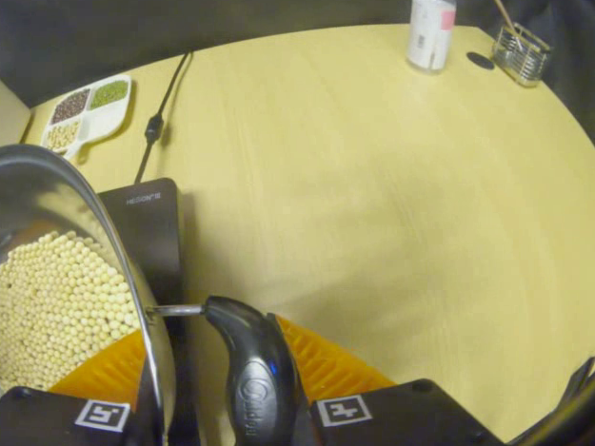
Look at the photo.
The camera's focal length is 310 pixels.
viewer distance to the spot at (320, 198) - 0.31m
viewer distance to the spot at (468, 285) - 0.26m
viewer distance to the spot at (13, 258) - 0.17m
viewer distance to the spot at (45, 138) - 0.33m
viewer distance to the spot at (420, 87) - 0.37m
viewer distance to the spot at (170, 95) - 0.38m
